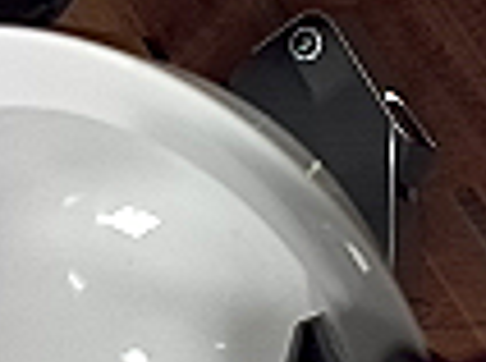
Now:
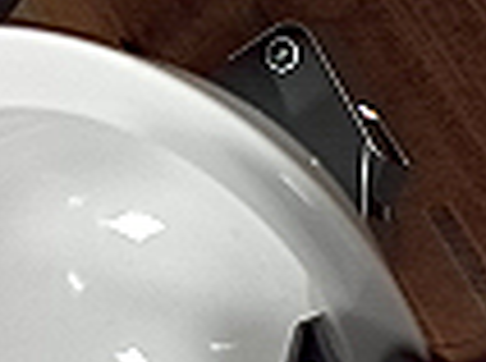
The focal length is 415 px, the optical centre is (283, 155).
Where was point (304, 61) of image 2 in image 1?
[327, 49]
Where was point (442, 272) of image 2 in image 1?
[470, 253]
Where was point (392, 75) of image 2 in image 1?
[412, 60]
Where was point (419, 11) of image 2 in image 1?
out of view
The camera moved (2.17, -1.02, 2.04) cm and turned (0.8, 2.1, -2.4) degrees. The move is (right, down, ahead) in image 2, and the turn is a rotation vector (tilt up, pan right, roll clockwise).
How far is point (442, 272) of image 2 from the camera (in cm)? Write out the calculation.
In image 1: (470, 253)
Lens distortion: small
Corrected for the turn = (470, 253) rotated by (-0.8, -2.1, 2.4) degrees = (448, 265)
Disparity in y = 265 − 272 = -7 px, too small to triangulate
Depth ≈ 91.0 cm
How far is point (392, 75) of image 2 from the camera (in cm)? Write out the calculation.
In image 1: (412, 60)
Lens distortion: small
Corrected for the turn = (412, 60) rotated by (-0.8, -2.1, 2.4) degrees = (399, 72)
Disparity in x = 399 − 392 = 7 px, too small to triangulate
Depth ≈ 88.5 cm
